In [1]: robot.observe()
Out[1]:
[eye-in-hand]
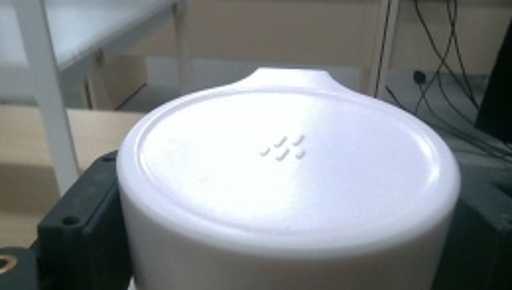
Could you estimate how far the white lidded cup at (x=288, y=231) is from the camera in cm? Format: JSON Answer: {"answer_cm": 6.1}
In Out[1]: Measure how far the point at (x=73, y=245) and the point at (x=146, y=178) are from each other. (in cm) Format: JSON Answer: {"answer_cm": 1.7}
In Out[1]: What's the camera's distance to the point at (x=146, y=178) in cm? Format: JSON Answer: {"answer_cm": 7.0}
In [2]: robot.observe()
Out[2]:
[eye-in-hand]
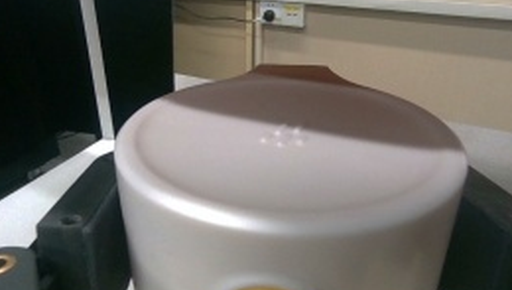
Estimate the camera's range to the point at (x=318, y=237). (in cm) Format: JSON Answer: {"answer_cm": 5.6}
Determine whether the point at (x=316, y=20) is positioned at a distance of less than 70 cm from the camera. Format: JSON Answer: {"answer": false}
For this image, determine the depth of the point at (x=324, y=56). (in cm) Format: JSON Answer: {"answer_cm": 144.4}
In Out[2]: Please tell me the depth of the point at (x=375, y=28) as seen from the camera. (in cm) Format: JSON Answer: {"answer_cm": 133.8}
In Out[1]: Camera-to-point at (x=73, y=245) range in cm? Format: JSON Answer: {"answer_cm": 7.0}
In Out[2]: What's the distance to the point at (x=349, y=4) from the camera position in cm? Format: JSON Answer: {"answer_cm": 132.6}
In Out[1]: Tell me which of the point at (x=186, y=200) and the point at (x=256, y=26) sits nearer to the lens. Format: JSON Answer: {"answer": "point at (x=186, y=200)"}
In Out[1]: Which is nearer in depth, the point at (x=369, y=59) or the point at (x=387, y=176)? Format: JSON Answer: {"answer": "point at (x=387, y=176)"}
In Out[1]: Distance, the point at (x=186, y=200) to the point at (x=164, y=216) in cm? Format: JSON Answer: {"answer_cm": 0.4}
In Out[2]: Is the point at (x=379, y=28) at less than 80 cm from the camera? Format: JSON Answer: {"answer": false}
